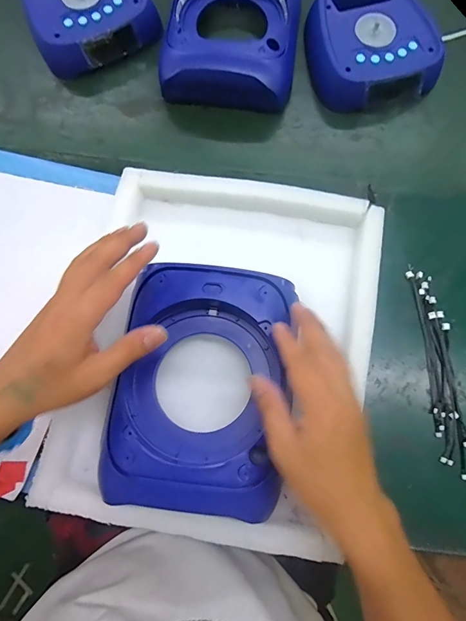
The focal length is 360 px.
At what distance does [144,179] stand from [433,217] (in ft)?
1.127

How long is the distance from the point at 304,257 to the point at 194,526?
0.295 metres

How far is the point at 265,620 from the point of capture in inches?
11.84

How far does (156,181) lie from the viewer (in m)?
0.410

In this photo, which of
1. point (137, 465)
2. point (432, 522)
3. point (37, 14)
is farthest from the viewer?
point (37, 14)

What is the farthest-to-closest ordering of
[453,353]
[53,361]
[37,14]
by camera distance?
[37,14], [453,353], [53,361]

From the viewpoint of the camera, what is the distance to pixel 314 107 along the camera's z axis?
0.490m

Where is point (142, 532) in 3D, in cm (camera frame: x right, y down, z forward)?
(-11.0, 27.2, 42.8)

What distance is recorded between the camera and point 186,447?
1.060ft

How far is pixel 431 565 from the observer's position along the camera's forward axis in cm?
74.4

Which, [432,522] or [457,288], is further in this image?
[457,288]

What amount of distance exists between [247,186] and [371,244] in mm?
150

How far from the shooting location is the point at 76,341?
0.267m

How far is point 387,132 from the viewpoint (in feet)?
1.593

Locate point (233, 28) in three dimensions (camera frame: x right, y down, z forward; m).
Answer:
(0.001, -0.416, 0.550)

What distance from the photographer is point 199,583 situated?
34.5 cm

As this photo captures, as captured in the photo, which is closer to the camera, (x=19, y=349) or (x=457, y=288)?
(x=19, y=349)

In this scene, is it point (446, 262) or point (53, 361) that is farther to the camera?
point (446, 262)

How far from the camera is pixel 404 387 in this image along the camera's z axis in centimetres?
37.4

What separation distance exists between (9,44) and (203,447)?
4.659ft

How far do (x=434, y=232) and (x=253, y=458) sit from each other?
339 mm

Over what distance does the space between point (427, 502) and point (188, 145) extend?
0.510m

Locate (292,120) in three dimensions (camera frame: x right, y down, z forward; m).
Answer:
(0.081, -0.254, 0.491)
